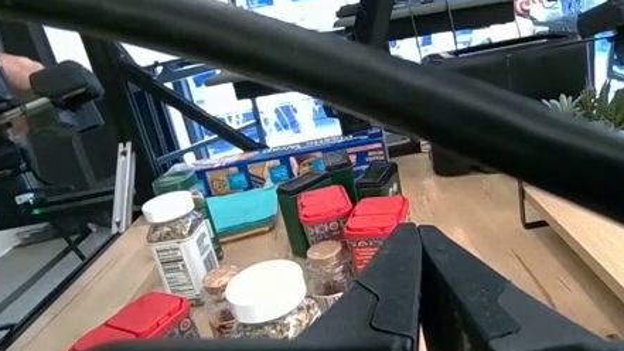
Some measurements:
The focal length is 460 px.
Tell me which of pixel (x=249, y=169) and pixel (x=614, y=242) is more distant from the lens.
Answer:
pixel (x=249, y=169)
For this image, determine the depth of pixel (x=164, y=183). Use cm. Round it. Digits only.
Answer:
66
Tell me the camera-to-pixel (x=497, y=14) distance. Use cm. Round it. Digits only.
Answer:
100
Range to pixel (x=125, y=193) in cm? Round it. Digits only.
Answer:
75
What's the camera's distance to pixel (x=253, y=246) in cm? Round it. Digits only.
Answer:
56
